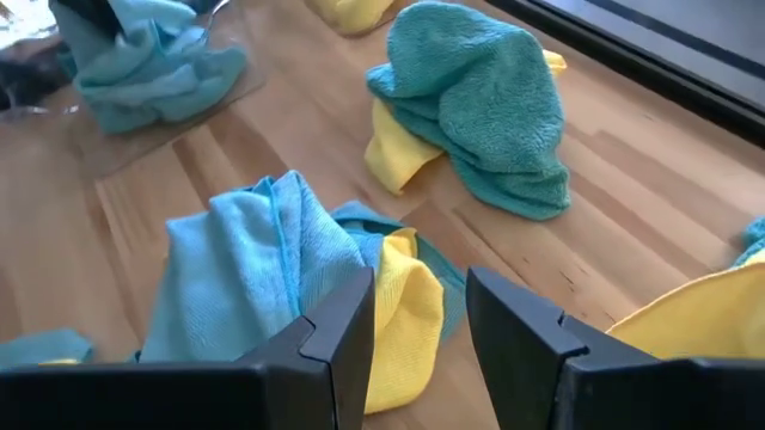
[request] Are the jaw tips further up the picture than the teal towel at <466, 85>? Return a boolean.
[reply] False.
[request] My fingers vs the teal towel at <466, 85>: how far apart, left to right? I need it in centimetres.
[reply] 5.2 centimetres right.
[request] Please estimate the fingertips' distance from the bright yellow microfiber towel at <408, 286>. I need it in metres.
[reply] 0.153 metres.
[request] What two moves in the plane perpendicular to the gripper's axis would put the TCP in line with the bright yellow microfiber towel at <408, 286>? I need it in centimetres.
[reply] 0.1 centimetres right, 8.0 centimetres down.
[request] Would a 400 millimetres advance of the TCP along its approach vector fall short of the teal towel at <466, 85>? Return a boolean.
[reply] False
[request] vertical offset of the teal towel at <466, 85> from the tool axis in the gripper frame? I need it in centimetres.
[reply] 4.4 centimetres up.
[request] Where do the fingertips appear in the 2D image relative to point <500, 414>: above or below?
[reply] Above.
